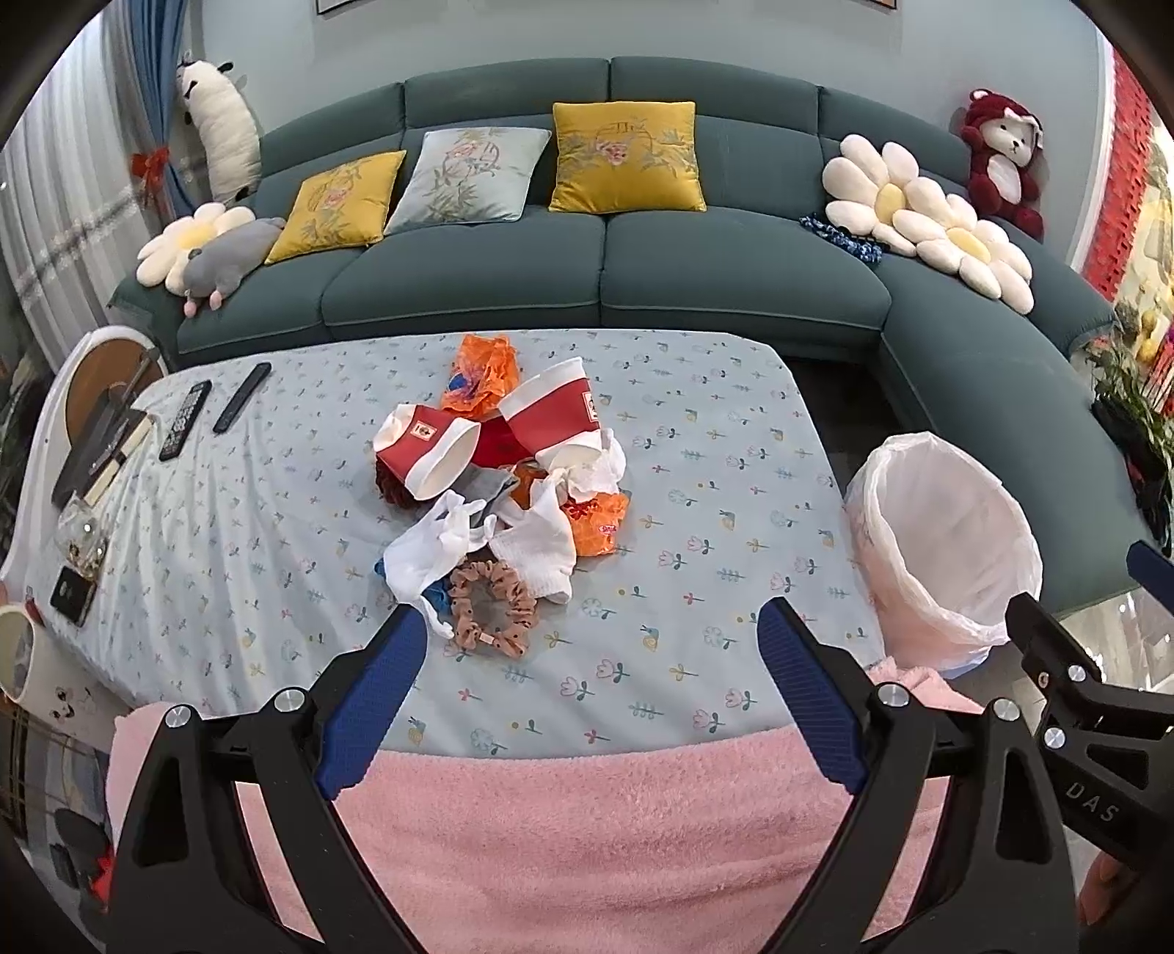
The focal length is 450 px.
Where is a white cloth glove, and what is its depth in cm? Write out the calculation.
Pixel: (540, 541)
Opposite edges: (489, 546), (572, 535)
Size in the image = sqrt((572 - 489)^2 + (546 - 535)^2) = 84 px
Actual size ≈ 6.5 cm
Distance = focal length * actual size / size in the image = 450 * 6.5 / 84 = 34.8 cm
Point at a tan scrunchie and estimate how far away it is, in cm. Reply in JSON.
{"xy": [507, 588], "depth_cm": 31.5}
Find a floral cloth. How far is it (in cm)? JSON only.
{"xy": [238, 577], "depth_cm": 34.6}
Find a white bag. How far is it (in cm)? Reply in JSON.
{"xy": [947, 548], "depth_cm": 44.2}
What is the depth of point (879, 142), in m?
0.97
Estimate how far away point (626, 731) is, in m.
0.28
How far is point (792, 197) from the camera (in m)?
1.10
